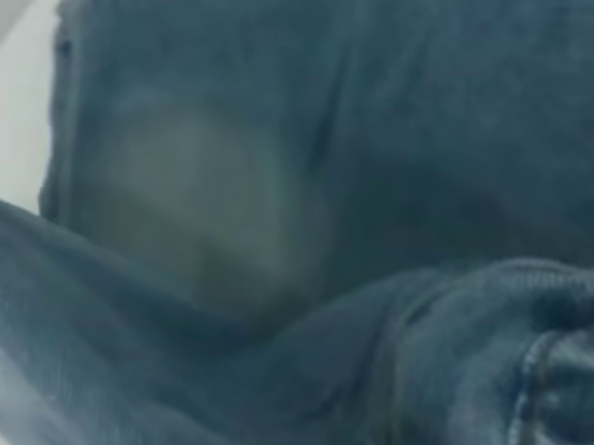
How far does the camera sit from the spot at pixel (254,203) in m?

0.383 m.

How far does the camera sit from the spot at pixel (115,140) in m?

0.465 m.

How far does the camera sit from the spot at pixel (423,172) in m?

0.317 m.

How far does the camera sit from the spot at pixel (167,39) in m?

0.434 m.

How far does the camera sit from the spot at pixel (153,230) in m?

0.436 m.

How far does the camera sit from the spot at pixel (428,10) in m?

0.321 m.

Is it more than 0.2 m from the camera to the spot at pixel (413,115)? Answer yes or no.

Yes.

